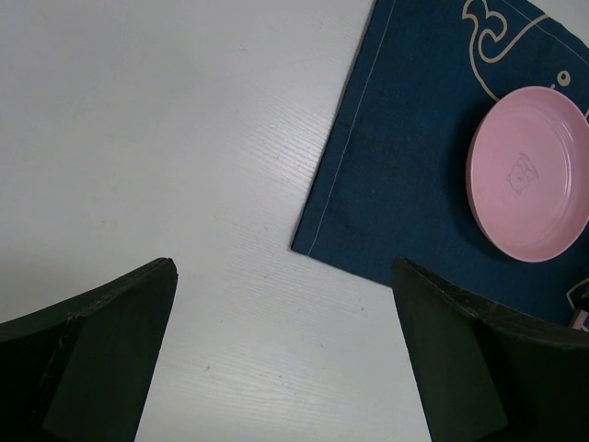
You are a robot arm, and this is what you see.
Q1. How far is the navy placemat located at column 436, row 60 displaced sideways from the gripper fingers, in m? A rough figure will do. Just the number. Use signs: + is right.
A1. +0.16

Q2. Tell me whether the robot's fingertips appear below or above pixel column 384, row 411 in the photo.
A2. above

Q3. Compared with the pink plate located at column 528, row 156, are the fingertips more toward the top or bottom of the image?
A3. bottom

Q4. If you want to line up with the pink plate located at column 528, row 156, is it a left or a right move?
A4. right

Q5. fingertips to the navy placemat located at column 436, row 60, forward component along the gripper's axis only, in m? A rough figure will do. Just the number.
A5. 0.30

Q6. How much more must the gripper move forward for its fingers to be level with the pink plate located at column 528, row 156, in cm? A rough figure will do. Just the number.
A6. 25

